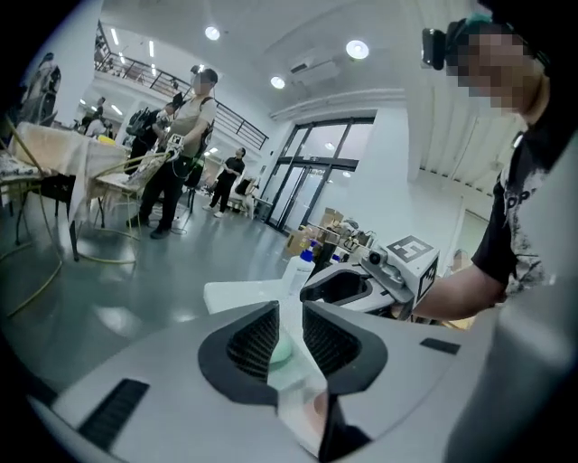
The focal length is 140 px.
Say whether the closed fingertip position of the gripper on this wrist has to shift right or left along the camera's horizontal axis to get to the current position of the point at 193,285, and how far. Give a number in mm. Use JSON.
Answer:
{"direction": "left", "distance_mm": 730}

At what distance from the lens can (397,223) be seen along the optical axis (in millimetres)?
2068

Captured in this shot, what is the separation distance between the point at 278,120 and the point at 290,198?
3754 millimetres

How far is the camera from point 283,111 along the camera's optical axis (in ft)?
13.767

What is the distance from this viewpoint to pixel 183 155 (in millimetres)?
877

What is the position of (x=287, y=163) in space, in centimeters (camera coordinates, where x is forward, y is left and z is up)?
(455.9, 11.9, 252.8)

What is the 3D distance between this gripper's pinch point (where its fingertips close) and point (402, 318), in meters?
0.154

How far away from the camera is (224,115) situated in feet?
11.747

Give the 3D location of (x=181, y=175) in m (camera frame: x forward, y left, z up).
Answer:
(0.971, 0.971, 0.517)

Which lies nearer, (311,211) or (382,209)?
(382,209)

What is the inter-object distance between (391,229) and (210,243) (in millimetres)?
2850

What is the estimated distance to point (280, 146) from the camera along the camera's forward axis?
4623 mm

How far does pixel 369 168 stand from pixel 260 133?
4.514 m

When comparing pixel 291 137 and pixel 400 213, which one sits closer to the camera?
pixel 400 213

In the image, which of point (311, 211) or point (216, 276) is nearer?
point (216, 276)

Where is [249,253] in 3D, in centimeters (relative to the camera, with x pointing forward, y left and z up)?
(182.8, 57.0, -27.6)

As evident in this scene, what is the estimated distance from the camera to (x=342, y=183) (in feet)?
10.547

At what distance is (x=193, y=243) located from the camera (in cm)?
128.8

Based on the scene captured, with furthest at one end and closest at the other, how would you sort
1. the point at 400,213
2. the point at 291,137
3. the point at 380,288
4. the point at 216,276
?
the point at 291,137 → the point at 400,213 → the point at 216,276 → the point at 380,288

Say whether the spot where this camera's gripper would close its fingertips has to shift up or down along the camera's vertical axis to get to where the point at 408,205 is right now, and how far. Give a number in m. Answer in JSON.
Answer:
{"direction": "up", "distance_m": 0.556}

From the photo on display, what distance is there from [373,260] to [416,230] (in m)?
2.603

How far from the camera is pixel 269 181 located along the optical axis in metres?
5.008

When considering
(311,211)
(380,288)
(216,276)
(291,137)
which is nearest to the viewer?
(380,288)

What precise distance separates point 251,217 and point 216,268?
3414 mm

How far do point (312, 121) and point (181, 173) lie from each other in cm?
501.6

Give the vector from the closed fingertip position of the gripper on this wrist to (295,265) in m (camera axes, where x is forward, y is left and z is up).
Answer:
(0.194, -0.003, -0.019)

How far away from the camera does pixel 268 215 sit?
4639 millimetres
